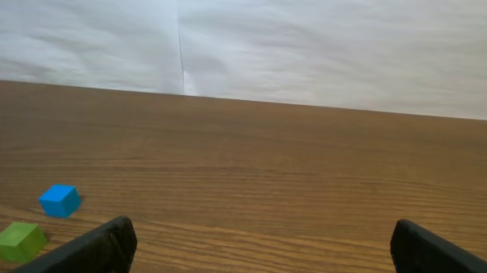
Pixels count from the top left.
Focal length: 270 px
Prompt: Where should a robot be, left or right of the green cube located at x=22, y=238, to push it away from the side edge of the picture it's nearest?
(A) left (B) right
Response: A

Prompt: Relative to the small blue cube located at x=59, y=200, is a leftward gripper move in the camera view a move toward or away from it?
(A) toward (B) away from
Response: A

